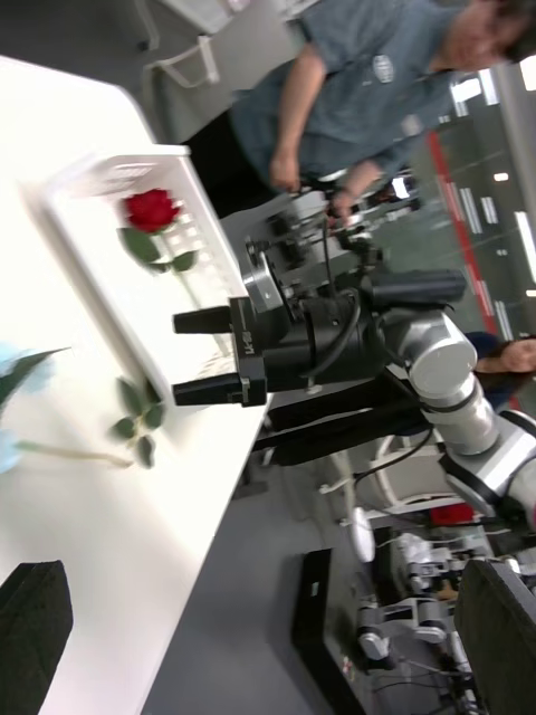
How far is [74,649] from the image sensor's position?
1.366ft

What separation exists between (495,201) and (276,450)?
3.613 m

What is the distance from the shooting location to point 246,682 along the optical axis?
70.08 inches

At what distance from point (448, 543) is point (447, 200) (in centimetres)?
329.3

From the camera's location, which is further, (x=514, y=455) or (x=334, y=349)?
(x=514, y=455)

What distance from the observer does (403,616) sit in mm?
2331

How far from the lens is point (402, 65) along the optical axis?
1.149 meters

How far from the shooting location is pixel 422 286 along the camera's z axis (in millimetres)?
400

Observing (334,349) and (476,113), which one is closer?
(334,349)

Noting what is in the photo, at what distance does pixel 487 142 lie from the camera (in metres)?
4.141

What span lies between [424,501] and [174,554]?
3426 mm

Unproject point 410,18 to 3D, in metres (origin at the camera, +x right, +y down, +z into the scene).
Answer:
(0.369, -0.866, 1.103)

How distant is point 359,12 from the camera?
3.467 ft

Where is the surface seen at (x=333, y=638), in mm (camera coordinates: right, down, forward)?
(341, 1415, 2185)

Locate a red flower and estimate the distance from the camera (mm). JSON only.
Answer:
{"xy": [152, 210], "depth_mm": 692}

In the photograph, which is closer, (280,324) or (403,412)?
(280,324)

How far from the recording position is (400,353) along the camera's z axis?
0.392 m

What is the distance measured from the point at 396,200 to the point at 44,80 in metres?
3.818
